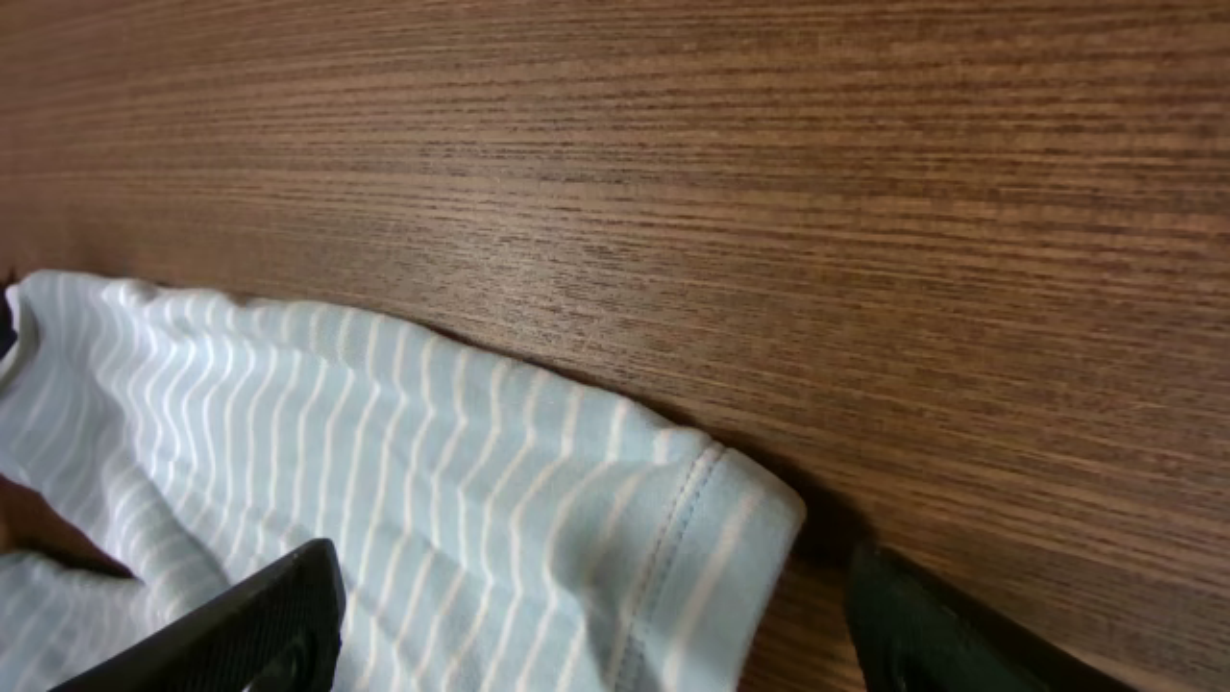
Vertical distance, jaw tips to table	0.03 metres
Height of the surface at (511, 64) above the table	0.00 metres
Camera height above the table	0.12 metres
